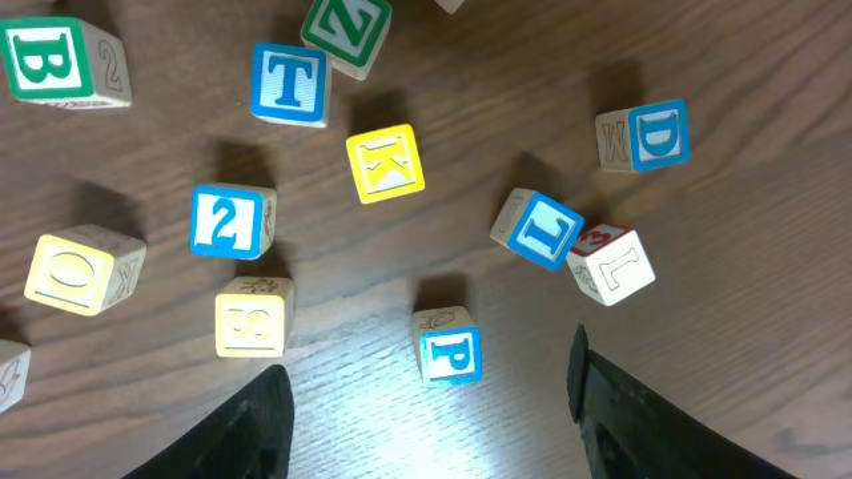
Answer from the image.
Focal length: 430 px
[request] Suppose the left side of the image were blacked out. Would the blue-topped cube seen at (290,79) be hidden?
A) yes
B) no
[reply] A
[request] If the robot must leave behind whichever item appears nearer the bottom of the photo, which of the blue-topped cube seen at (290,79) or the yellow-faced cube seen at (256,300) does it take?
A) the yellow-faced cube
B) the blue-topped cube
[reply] B
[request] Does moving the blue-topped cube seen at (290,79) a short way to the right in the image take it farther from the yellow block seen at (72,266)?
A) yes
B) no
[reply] A
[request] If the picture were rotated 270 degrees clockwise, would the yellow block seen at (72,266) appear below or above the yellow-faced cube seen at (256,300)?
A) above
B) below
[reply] B
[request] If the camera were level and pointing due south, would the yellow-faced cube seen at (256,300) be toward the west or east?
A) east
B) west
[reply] A
